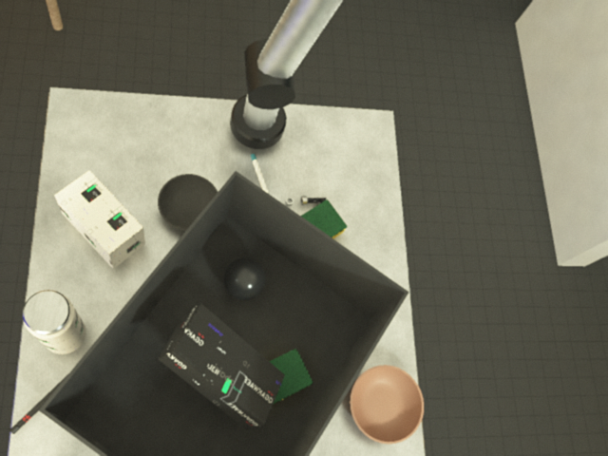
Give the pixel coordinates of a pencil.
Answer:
[33, 410]

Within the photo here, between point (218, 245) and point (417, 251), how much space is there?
0.97 m

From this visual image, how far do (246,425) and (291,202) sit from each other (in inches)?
15.11

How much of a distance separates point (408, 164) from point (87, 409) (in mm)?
1325

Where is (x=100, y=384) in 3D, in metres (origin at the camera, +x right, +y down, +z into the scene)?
(-0.299, 0.229, 0.943)

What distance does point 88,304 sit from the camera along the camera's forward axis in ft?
3.22

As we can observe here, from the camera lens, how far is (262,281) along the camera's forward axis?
0.99m

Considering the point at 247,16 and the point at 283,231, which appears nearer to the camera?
the point at 283,231

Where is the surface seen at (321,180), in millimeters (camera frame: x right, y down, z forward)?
(31, -84, 1129)

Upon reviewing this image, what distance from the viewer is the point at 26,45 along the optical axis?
6.196ft

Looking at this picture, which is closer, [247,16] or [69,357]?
[69,357]

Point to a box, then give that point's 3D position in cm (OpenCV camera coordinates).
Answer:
(101, 218), at (-30.0, -1.3, 95.1)

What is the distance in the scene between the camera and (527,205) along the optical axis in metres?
2.03

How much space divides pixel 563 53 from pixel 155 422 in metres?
1.66

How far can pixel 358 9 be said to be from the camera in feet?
7.10

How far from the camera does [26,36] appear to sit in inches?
74.73

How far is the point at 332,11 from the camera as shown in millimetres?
825

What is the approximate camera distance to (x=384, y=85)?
2079 mm

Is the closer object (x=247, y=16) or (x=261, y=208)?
(x=261, y=208)
